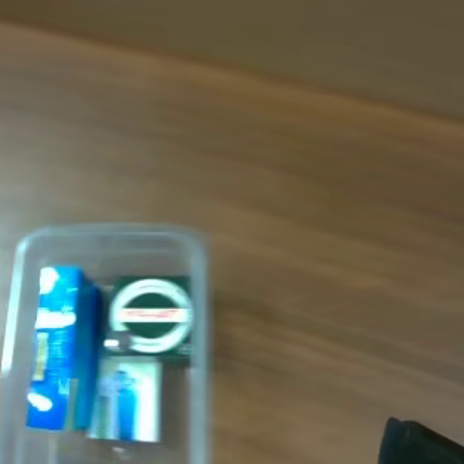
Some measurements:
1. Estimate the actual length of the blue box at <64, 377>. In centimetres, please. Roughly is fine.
close to 11 centimetres
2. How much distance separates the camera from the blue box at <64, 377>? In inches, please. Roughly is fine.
Roughly 13 inches from the viewpoint.
